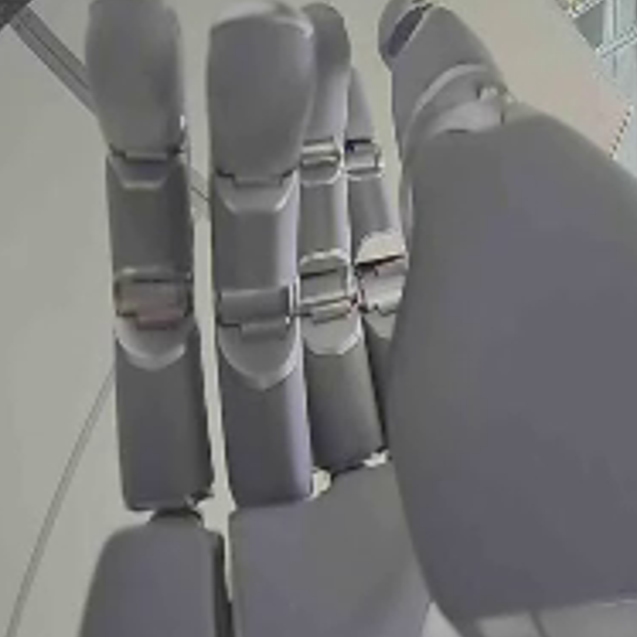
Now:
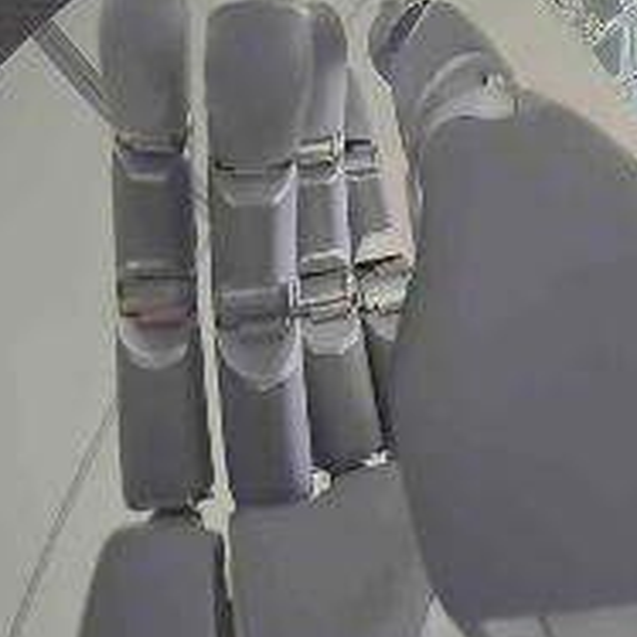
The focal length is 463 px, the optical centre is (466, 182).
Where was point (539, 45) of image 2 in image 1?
[519, 17]
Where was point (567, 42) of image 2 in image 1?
[550, 19]
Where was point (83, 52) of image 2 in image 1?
[64, 42]
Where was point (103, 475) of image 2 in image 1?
[100, 463]
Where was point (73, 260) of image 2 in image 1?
[58, 247]
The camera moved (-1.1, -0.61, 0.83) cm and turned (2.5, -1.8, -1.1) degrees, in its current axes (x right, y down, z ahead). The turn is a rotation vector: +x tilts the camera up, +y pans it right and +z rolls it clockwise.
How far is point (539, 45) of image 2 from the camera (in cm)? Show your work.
Match in image 1: (519, 17)
Lens distortion: too large to triangulate
Depth ≈ 158.2 cm
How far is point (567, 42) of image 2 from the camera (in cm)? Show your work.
Match in image 1: (550, 19)
Lens distortion: too large to triangulate
Depth ≈ 160.8 cm
